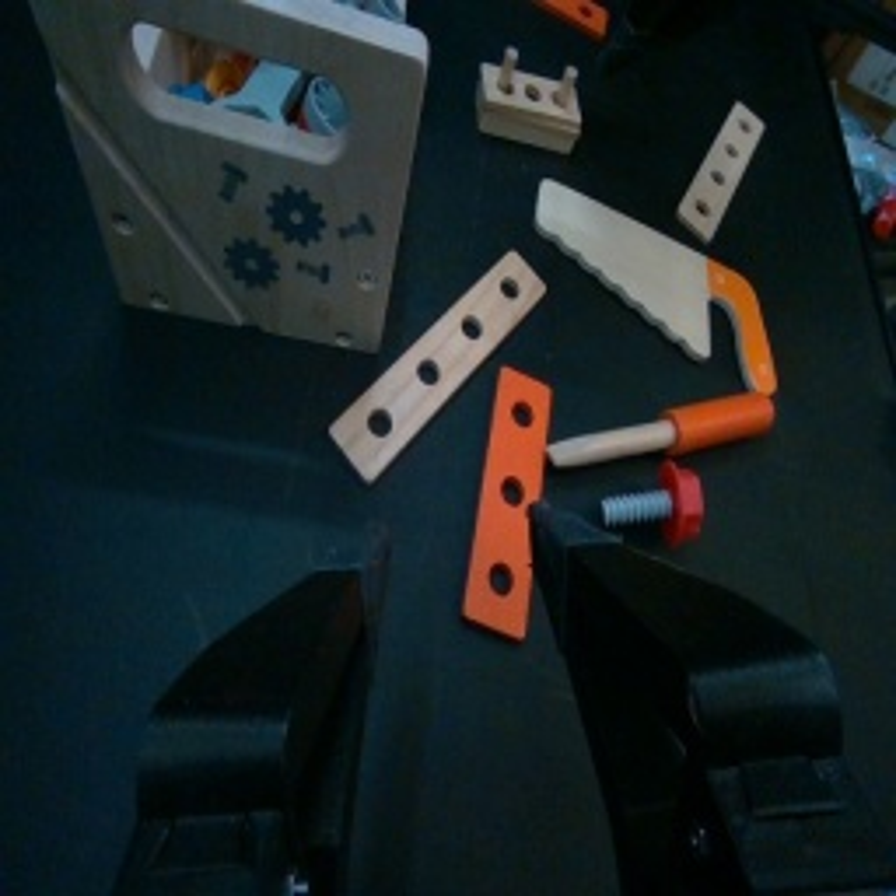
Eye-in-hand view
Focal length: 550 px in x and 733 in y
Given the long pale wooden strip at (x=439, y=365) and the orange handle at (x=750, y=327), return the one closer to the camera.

The long pale wooden strip

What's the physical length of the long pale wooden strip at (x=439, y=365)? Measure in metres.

0.135 metres

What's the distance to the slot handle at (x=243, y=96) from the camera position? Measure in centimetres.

23.5 centimetres

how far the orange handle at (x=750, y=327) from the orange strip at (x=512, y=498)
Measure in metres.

0.184 metres

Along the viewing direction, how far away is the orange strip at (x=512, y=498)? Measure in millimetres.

254 millimetres

